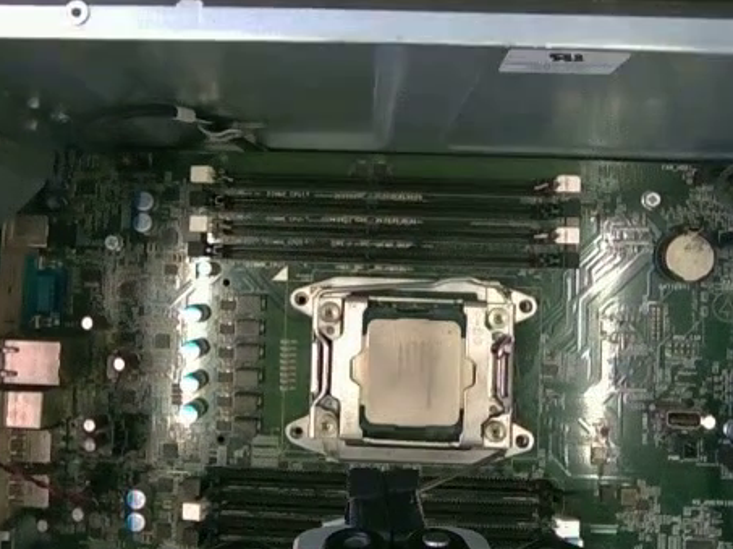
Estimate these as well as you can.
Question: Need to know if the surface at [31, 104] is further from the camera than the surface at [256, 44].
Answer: yes

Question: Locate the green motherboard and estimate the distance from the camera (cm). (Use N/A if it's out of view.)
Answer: [620, 339], 27.3 cm

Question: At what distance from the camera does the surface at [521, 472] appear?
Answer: 27.3 cm

